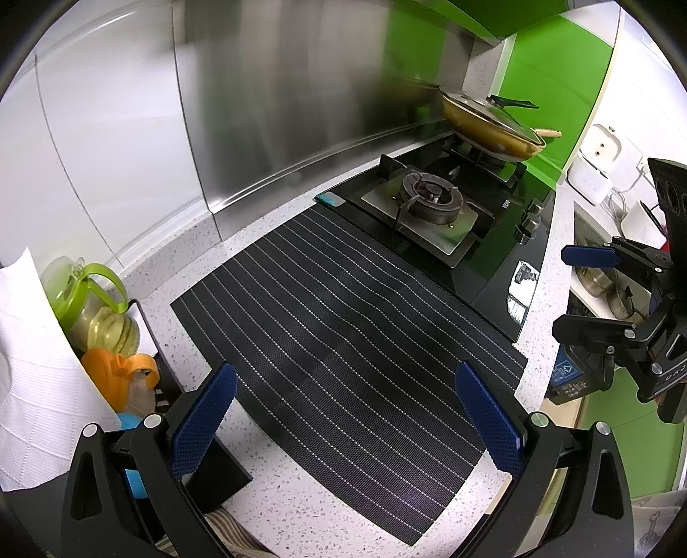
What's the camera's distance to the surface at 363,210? 44.3 centimeters
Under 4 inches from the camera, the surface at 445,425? no
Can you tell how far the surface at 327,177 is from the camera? 49.2 centimeters
